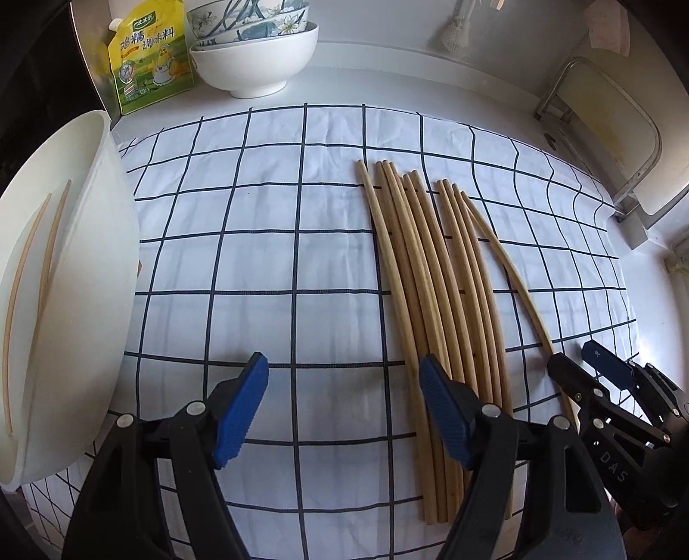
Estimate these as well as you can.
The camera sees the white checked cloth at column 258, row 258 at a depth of 0.146 m.
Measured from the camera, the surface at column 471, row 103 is 0.263 m away.
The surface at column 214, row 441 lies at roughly 0.064 m from the camera.
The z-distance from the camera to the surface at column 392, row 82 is 0.257 m.
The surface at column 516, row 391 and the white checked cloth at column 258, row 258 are 0.177 m apart.
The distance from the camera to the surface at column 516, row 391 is 0.129 m.
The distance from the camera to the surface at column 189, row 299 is 0.133 m.
